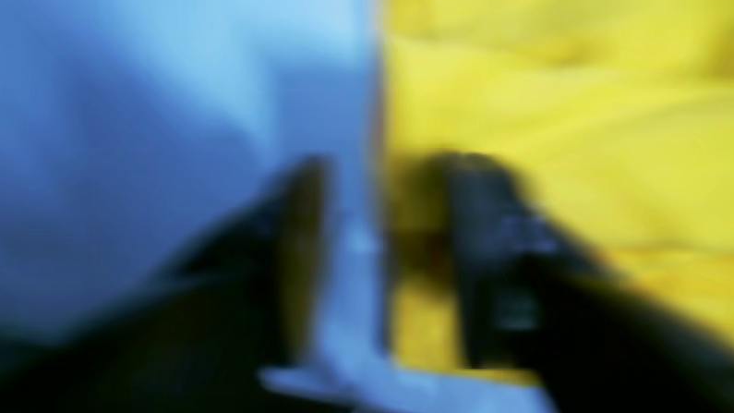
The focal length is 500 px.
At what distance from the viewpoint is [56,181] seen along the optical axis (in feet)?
0.884

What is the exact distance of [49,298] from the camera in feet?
0.930

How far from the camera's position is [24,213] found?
284mm

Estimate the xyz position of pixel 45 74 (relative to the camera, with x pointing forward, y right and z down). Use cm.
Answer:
(26.0, -16.2, -6.7)

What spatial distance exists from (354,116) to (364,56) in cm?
2.2

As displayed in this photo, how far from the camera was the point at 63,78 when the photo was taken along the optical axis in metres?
0.255

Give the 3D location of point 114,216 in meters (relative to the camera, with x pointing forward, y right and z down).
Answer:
(0.253, -0.123, 0.005)

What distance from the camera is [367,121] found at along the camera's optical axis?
0.184 meters

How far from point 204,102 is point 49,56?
0.337 feet

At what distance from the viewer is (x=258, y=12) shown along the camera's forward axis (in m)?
0.199

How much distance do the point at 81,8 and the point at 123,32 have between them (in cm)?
3.0

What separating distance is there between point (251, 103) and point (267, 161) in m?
0.025

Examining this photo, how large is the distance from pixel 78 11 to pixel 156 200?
99 mm

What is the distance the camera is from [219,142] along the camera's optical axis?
0.217 metres

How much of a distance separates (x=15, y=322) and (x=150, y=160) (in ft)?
0.487

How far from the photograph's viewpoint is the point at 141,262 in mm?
247

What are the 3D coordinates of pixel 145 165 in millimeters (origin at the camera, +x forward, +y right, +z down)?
(239, -103, -19)

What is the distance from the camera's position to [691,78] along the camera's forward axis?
0.482 ft
